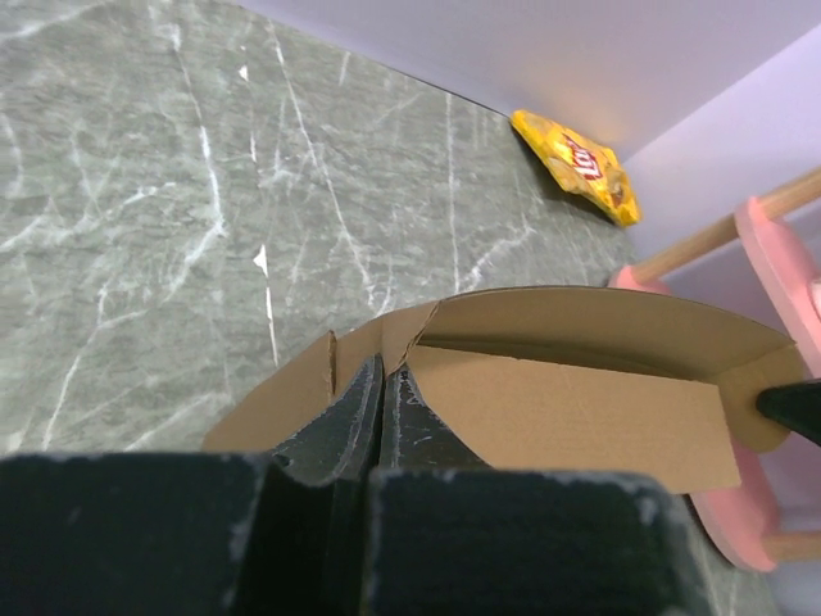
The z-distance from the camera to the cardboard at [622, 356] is 26.2 centimetres.
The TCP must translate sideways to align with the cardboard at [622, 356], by 11.7 centimetres right.
